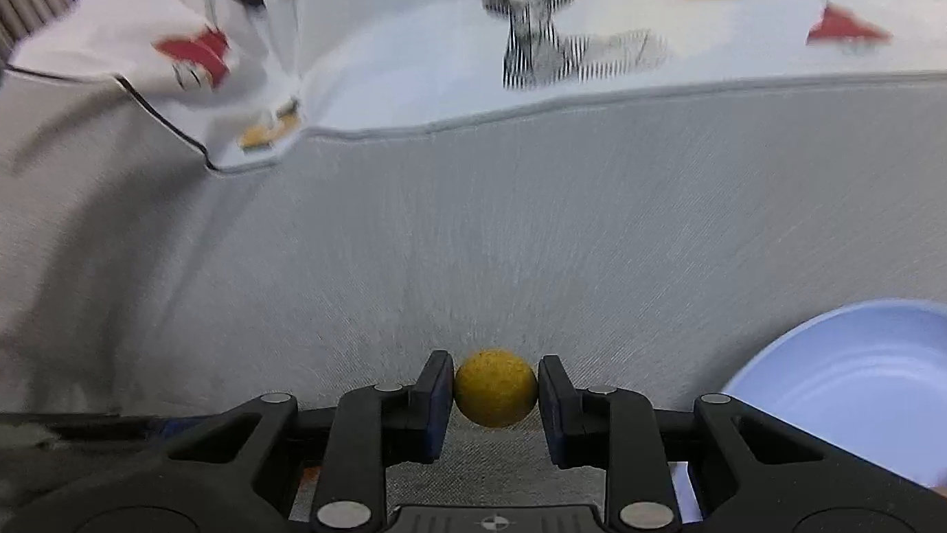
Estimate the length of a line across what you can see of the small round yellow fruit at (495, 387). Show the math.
Actual size: about 2.1 cm
Edges: (493, 348), (498, 428)
Size in pixels = sqrt((498 - 493)^2 + (428 - 348)^2) = 80 px
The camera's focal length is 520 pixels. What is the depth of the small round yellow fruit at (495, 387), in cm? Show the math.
Distance = focal length * actual size / size in pixels = 520 * 2.1 / 80 = 13.7 cm
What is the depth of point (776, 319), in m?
0.203
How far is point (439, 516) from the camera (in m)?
0.058
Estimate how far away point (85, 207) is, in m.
0.235
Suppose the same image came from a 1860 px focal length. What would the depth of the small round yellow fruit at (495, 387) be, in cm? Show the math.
Distance = focal length * actual size / size in pixels = 1860 * 2.1 / 80 = 48.8 cm
